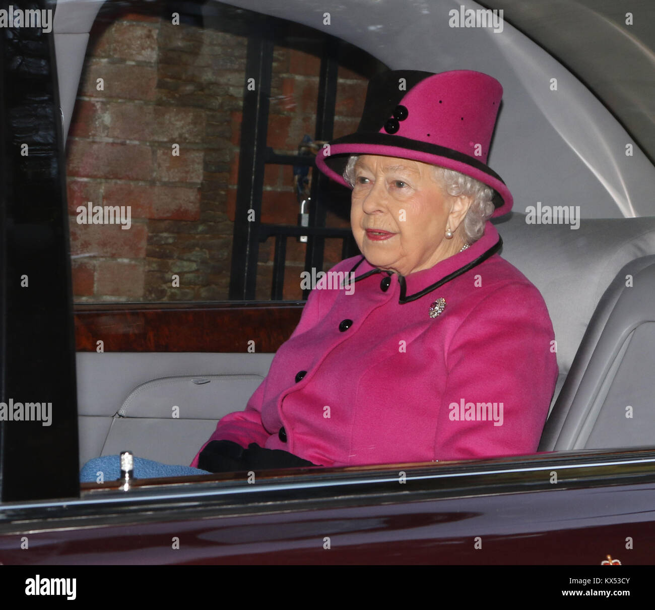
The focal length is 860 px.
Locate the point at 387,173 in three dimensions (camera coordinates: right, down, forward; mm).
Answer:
(116, -254, 1662)

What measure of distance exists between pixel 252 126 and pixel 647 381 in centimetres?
250

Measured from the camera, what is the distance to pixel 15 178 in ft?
2.88

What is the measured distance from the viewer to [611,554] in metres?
0.96

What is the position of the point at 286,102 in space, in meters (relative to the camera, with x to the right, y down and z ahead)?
(-0.17, -0.85, 3.61)

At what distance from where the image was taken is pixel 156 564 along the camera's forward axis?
0.86 m

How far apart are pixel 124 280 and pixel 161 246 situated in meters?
0.21

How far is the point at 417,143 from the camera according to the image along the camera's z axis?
1601mm

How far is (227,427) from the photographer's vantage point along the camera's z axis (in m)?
1.83

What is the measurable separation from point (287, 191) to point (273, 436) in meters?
2.05

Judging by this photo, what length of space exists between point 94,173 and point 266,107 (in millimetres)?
768

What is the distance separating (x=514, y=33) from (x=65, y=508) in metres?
1.83

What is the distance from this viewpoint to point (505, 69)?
229cm

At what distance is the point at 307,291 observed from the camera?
3.70 m

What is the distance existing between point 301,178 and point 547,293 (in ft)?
6.66

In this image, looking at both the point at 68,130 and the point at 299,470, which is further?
the point at 68,130

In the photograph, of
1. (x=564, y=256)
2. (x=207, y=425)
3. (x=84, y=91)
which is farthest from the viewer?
(x=84, y=91)

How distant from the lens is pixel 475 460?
109 cm

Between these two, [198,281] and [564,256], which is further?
[198,281]

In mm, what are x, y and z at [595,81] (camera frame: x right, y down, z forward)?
(701, -583, 2252)

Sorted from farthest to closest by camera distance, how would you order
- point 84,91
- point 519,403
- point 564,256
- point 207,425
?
point 84,91 → point 207,425 → point 564,256 → point 519,403

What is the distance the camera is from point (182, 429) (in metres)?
2.16

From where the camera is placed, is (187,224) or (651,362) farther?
(187,224)
